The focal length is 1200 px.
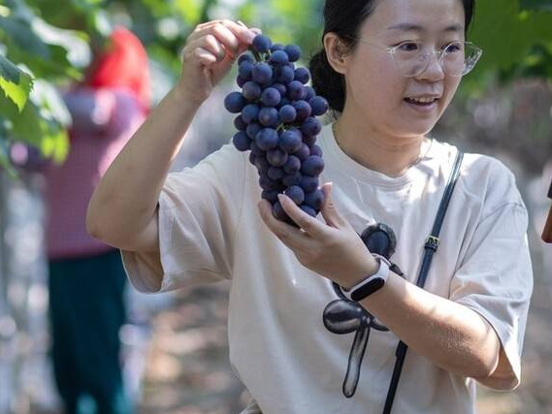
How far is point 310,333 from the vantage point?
1905mm

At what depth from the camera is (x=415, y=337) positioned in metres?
1.75

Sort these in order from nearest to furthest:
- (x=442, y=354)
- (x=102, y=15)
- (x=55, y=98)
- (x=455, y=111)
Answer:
(x=442, y=354) < (x=55, y=98) < (x=102, y=15) < (x=455, y=111)

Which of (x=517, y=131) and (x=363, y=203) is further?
(x=517, y=131)

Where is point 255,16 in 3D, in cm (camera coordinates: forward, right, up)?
(1329, -23, 212)

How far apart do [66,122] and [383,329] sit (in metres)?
1.48

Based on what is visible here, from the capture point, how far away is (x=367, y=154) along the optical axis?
1.97 metres

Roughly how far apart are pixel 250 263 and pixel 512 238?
42 centimetres

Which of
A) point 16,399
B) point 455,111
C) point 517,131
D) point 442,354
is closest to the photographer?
point 442,354

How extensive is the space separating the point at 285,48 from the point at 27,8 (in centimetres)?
168

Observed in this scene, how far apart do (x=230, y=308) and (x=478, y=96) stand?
9647 millimetres

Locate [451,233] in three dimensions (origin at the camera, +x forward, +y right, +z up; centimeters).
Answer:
(193, 28, -4)

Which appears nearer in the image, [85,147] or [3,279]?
[85,147]

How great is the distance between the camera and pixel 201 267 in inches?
76.7

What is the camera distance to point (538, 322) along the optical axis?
10.1 meters

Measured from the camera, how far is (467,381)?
6.49 feet

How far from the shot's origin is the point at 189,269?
193 cm

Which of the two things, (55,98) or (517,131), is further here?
(517,131)

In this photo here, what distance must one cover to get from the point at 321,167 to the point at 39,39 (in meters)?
1.41

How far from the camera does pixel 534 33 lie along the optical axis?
2580 mm

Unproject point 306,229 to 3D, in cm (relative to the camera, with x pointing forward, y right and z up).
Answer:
(164, 4, -3)

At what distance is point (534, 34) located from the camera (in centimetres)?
258

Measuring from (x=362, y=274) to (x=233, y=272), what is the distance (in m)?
0.37
